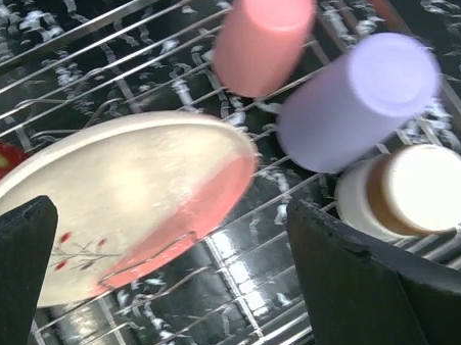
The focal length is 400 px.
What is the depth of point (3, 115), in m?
0.408
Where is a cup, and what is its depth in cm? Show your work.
Pixel: (263, 36)
Edges: (226, 17), (303, 49)
Span in pixels = sqrt((303 - 226)^2 + (49 - 17)^2) = 83 px
Real span: about 6.7 cm
Depth = focal length * real span / span in pixels = 400 * 6.7 / 83 = 32.3 cm
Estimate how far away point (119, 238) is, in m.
0.297
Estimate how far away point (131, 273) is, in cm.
34.9
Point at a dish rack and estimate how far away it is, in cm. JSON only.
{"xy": [211, 322], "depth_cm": 36.9}
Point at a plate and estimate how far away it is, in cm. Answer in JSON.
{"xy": [140, 184], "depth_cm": 25.4}
